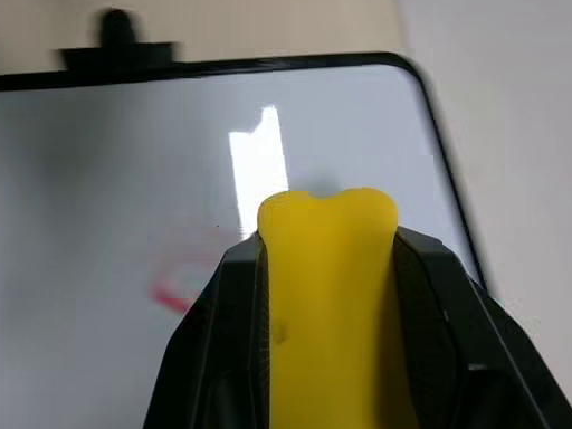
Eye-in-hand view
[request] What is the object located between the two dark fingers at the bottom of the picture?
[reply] It is a smooth yellow object with a slightly notched top edge, though its exact identity is unclear.
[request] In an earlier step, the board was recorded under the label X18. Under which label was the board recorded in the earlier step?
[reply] The label X18.
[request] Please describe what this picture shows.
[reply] The picture shows a yellow object between two black gripper fingers in front of a white, black-edged board that bears a faint red mark and a bright reflection.
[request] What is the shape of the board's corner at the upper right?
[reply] The corner is rounded.
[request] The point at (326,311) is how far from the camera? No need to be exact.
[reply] 9cm from the camera.
